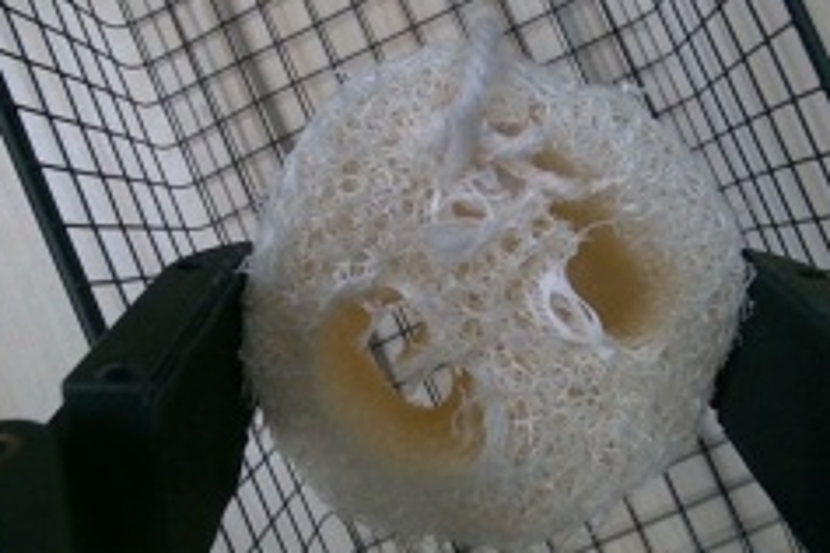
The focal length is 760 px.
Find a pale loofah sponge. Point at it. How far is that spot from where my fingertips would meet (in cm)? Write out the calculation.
Where the fingertips would meet: pixel (472, 281), depth ≈ 11.2 cm
Pale loofah sponge: pixel (499, 218), depth ≈ 7.5 cm
Forward = object depth - fingertip depth = 7.5 - 11.2 = -3.7 cm
Right of the fingertips ≈ 0.0 cm
Down from the fingertips ≈ -0.8 cm
Distance = √(forward² + right² + down²) = √((-3.7)² + 0.0² + (-0.8)²) = 3.8 cm
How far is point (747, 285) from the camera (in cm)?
8.7
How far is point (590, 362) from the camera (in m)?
0.076
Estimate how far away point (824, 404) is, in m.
0.075
